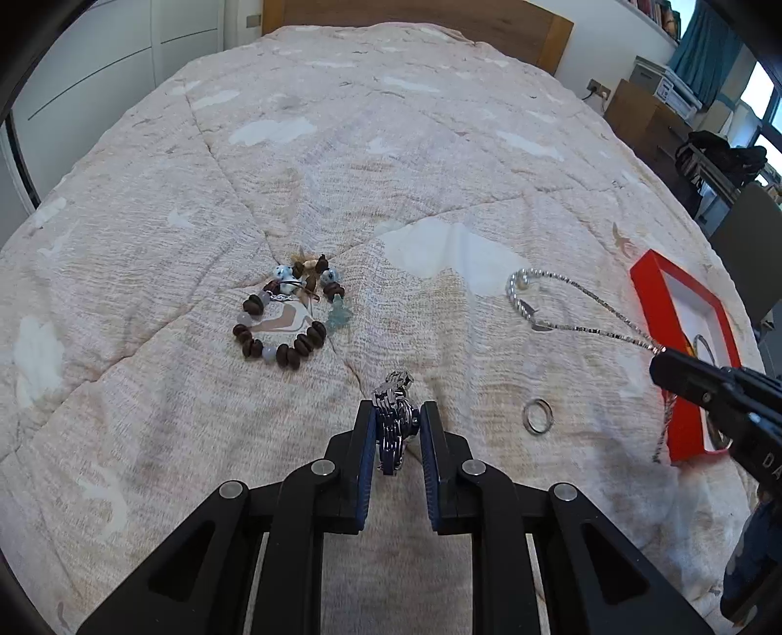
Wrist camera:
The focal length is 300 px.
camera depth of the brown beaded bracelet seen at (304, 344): 145 mm
